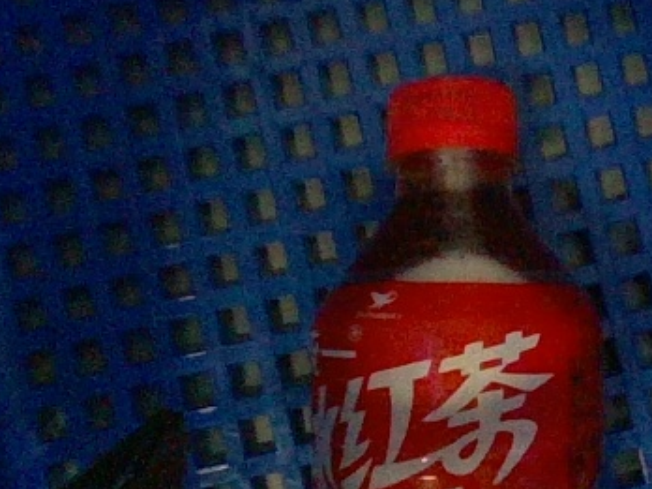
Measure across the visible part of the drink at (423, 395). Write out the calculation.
Actual size ≈ 5.9 cm
Edge pixels: (315, 395), (600, 395)
Size in pixels = 600 − 315 = 285 px
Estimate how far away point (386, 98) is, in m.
0.210
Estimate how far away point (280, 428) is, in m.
0.203
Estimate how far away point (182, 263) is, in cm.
20.6
